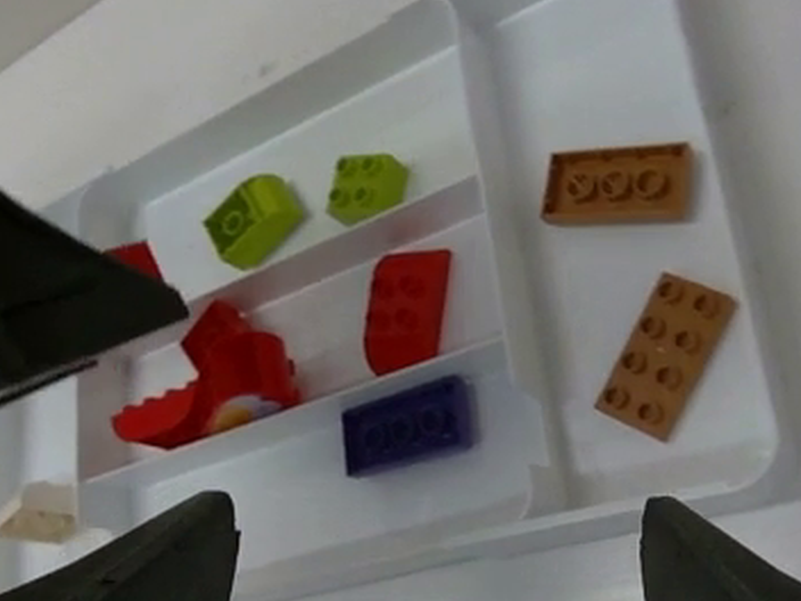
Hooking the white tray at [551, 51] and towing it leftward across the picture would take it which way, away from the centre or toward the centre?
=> toward the centre
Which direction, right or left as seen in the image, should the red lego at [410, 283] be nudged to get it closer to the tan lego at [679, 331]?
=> right
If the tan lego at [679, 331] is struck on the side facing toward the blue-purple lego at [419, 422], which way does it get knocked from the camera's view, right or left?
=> right
